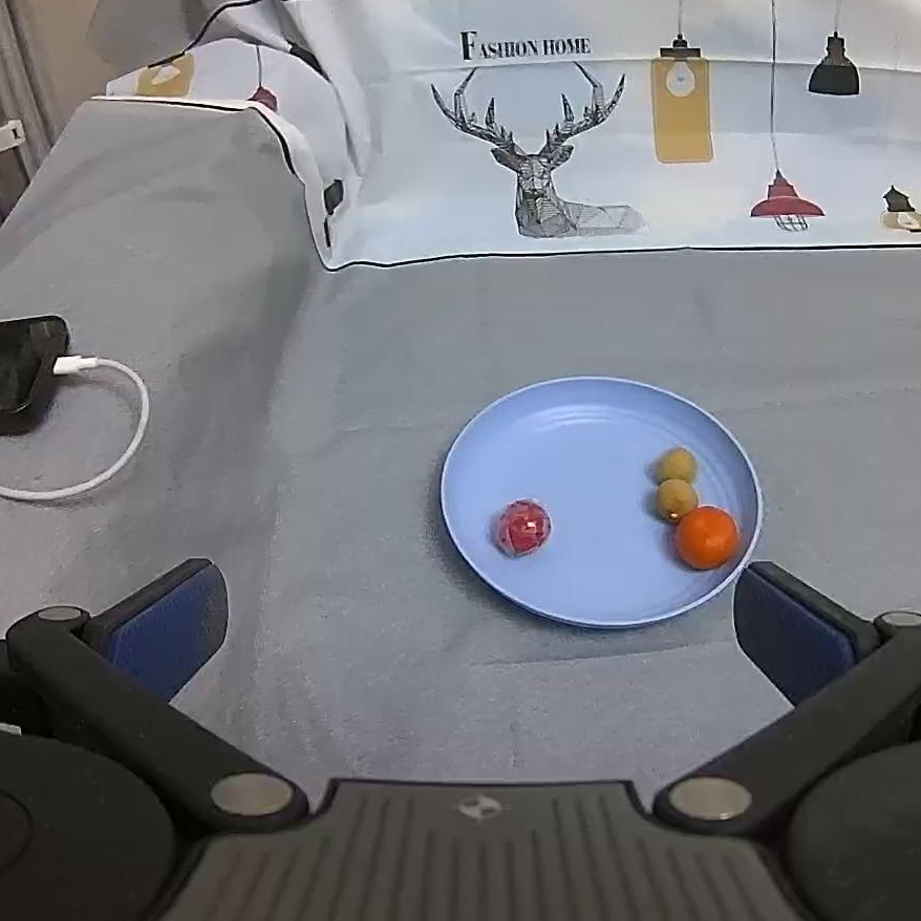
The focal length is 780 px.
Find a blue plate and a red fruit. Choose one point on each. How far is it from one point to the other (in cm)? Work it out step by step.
Blue plate: pixel (581, 443), depth: about 53.6 cm
Red fruit: pixel (522, 523), depth: about 46.3 cm
Gap across the image: about 6.1 cm
Depth gap = 53.6 - 46.3 = 7.3 cm
Total distance = sqrt(gap across the image^2 + depth gap^2) = sqrt(6.1^2 + 7.3^2) = 9.5 cm
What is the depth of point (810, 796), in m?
0.06
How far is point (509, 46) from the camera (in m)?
0.74
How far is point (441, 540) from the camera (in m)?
0.48
